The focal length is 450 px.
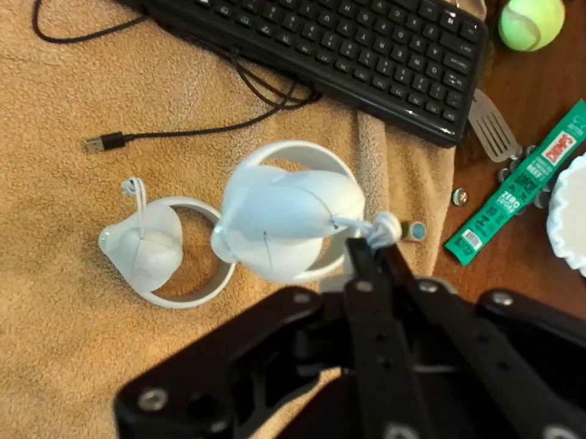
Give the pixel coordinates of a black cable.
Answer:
[201, 132]

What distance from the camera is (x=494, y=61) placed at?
510mm

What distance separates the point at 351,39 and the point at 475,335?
1.213ft

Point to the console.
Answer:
(283, 208)

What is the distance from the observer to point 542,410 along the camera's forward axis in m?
0.074

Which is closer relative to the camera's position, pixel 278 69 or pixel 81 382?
pixel 81 382

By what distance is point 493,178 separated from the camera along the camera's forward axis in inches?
19.69

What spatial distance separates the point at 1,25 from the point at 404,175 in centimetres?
38.1

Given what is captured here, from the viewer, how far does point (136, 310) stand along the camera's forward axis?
375 millimetres

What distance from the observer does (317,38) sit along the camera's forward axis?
404 mm

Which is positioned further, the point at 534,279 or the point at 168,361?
the point at 534,279

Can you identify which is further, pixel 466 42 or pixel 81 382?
pixel 466 42

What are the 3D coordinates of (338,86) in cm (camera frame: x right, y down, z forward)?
(4.1, -12.0, 40.6)

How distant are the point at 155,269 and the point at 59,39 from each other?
230mm

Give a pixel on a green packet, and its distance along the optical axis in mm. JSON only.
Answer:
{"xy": [523, 183], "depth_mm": 491}

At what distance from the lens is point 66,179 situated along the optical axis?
1.201 ft

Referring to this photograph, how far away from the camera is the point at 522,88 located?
1.702 ft

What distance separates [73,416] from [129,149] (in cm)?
22.3

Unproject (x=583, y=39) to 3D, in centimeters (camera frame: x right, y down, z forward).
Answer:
(35.2, -21.8, 54.9)

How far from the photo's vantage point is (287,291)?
4.79 inches

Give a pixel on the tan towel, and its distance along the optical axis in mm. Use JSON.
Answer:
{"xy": [15, 256], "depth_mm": 352}
